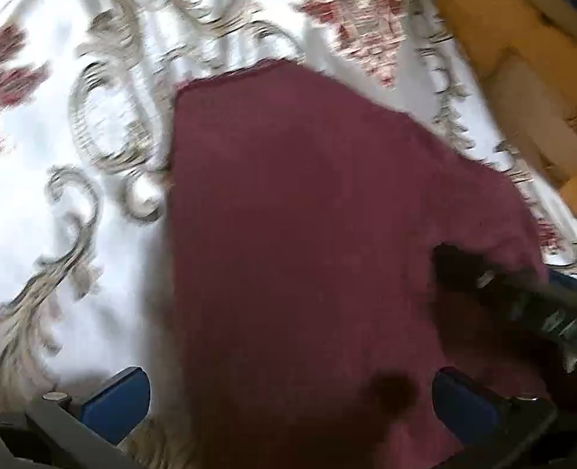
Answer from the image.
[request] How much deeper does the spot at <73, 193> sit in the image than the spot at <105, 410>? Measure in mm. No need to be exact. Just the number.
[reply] 109
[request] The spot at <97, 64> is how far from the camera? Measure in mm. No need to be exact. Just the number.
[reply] 236
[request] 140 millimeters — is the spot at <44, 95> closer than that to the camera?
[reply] No
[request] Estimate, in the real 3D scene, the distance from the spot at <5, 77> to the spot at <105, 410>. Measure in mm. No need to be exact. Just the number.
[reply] 202
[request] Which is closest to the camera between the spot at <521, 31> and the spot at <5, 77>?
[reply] spot at <5, 77>
